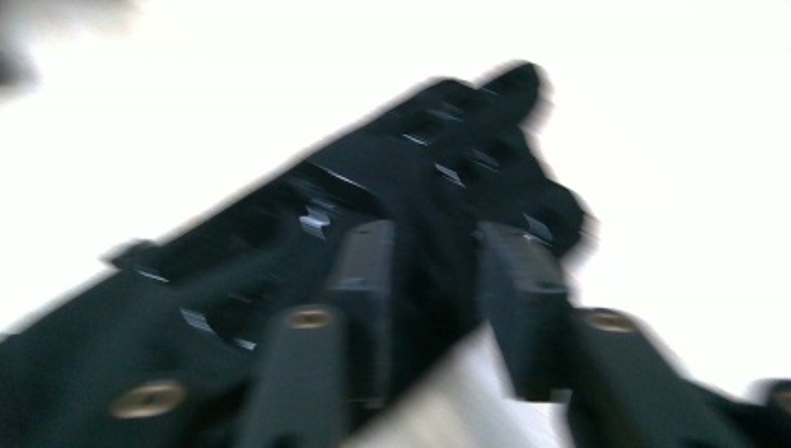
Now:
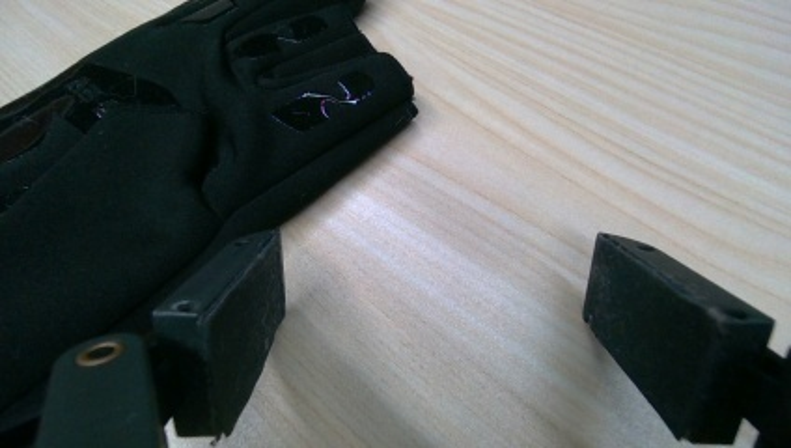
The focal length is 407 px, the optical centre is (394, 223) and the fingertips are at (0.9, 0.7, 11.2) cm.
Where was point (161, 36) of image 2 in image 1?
[376, 147]
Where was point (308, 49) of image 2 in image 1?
[503, 178]
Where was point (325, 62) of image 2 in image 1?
[518, 192]
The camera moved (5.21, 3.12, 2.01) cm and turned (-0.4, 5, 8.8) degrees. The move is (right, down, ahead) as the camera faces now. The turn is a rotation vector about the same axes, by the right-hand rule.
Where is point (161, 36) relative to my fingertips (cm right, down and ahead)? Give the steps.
Same point in image 1: (376, 147)
Lens distortion: small
Without the rotation = (376, 147) rotated by (0.4, -5, -8.8) degrees = (328, 150)
Disparity in x = 328 - 161 = 167 px
Pixels from centre = 328 - 394 = -66 px
Depth = (focal length × move right - pixels from centre × move ahead) / disparity = (407 × 5.21 - (-66) × 2.01) / 167 = (2120.47 - (-132.66)) / 167 = 2253.13 / 167 = 13.5 cm
Right of the camera = (x - centre x) × depth / focal length = (161 - 394) × 13.5 / 407 = -7.7 cm
Down from the camera = (y - centre y) × depth / focal length = (36 - 223) × 13.5 / 407 = -6.2 cm
Offset = (right, down, depth) - fingertips = (-7.7, -6.2, 13.5) - (0.9, 0.7, 11.2) = (-8.6, -6.9, 2.3) cm
Would the fingertips close on that exact spot? no
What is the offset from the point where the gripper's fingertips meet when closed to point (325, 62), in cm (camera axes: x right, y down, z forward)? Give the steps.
Same point in image 1: (518, 192)
Lens distortion: small
Without the rotation = (518, 192) rotated by (0.4, -5, -8.8) degrees = (474, 174)
Disparity in x = 474 - 325 = 149 px
Pixels from centre = 474 - 394 = 80 px
Depth = (focal length × move right - pixels from centre × move ahead) / disparity = (407 × 5.21 - 80 × 2.01) / 149 = (2120.47 - 160.8) / 149 = 1959.67 / 149 = 13.2 cm
Right of the camera = (x - centre x) × depth / focal length = (325 - 394) × 13.2 / 407 = -2.2 cm
Down from the camera = (y - centre y) × depth / focal length = (62 - 223) × 13.2 / 407 = -5.2 cm
Offset = (right, down, depth) - fingertips = (-2.2, -5.2, 13.2) - (0.9, 0.7, 11.2) = (-3.1, -5.9, 2.0) cm
Would the fingertips close on that exact spot? no
